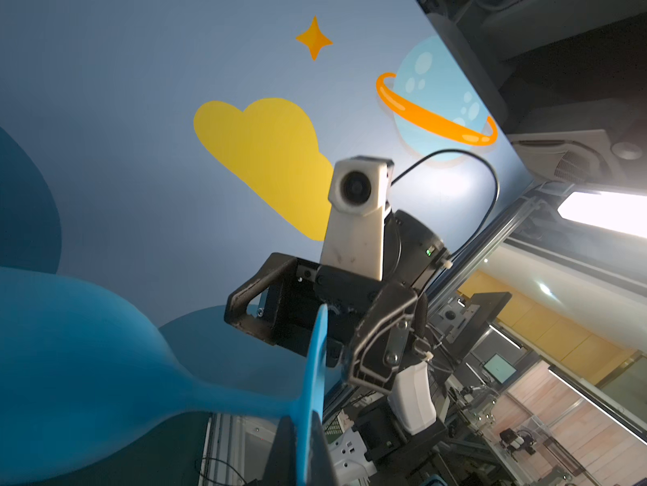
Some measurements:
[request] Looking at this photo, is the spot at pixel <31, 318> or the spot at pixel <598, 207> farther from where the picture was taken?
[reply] The spot at pixel <598, 207>.
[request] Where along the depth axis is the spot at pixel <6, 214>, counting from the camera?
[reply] 459 mm.
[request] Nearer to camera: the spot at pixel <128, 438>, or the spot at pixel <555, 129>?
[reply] The spot at pixel <128, 438>.
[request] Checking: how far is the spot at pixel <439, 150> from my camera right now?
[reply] 634 mm.
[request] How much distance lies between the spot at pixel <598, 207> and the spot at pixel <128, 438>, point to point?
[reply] 758 mm.
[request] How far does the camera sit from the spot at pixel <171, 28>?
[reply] 454 mm.
